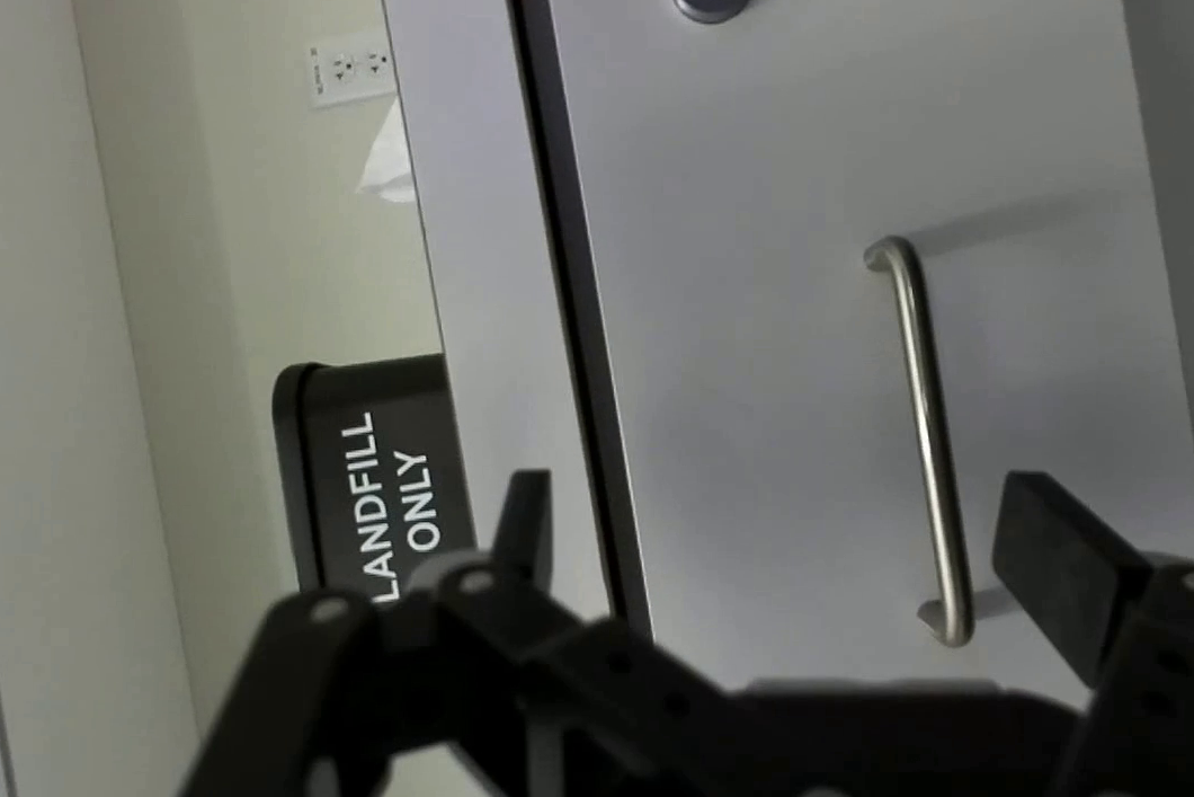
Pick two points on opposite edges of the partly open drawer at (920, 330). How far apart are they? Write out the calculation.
Physical span ~ 15.9 cm
Edges: (613, 381), (1167, 290)
Apparent span = sqrt((1167 - 613)**2 + (381 - 290)**2) = 561 px
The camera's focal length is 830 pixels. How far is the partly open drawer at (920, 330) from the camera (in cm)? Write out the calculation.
Depth = focal length * physical span / apparent span = 830 * 15.9 / 561 = 23.5 cm
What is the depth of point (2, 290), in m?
0.68
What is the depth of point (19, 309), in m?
0.70
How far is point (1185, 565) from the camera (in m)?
0.12
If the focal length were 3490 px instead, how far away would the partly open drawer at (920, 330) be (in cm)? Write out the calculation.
Depth = focal length * physical span / apparent span = 3490 * 15.9 / 561 = 98.9 cm
